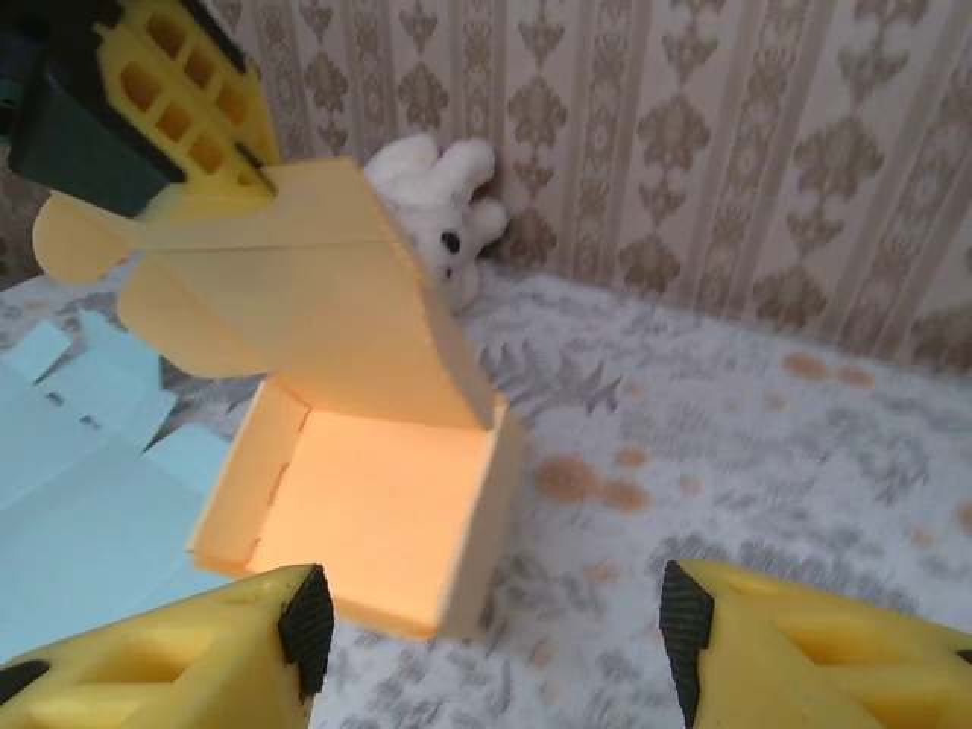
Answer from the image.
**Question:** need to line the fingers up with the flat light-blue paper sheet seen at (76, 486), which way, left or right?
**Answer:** Left.

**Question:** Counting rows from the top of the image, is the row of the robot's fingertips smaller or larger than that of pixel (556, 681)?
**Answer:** Smaller.

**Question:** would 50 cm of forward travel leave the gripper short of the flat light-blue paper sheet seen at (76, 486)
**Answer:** No.

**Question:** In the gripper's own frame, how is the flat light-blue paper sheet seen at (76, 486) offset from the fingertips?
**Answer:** Left by 28.5 cm, then down by 17.7 cm, then forward by 26.4 cm.

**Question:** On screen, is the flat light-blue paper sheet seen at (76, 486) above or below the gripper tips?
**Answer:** Above.

